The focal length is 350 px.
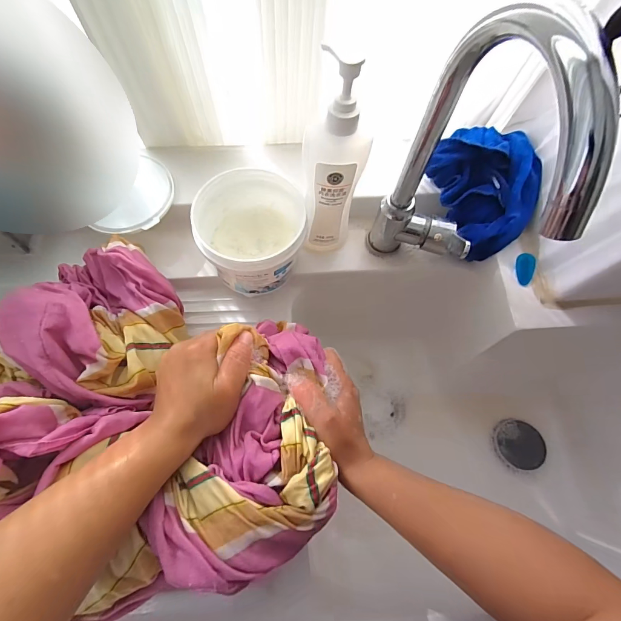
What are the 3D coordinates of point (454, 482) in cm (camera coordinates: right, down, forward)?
(22.3, 27.0, 54.9)

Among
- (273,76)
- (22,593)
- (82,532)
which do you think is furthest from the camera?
(273,76)

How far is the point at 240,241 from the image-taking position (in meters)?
0.461

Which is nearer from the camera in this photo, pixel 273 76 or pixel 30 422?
pixel 30 422

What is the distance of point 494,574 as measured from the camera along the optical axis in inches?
9.83

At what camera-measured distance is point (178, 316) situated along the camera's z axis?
39.6 cm

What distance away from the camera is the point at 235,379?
28.5 centimetres

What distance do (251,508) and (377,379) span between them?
0.375 metres

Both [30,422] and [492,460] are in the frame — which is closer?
[30,422]

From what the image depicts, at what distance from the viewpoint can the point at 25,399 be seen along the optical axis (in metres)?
0.283

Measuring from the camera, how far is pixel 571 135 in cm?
19.5

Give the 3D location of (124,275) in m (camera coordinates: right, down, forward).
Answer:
(-0.205, -0.037, 0.378)

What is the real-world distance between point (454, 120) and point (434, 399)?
0.420 metres

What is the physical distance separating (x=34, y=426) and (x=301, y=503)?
22.6 cm

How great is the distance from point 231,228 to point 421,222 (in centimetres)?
23.5

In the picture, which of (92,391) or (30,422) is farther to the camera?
(92,391)

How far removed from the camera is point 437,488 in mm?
291

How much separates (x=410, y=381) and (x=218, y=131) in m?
0.474

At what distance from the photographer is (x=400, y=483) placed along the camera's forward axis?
29.4cm

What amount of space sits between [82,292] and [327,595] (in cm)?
47.9

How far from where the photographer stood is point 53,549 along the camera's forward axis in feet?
0.660

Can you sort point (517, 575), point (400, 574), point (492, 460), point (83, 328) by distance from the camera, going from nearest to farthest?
point (517, 575) < point (83, 328) < point (400, 574) < point (492, 460)

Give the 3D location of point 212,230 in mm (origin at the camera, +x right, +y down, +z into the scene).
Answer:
(-123, -97, 435)
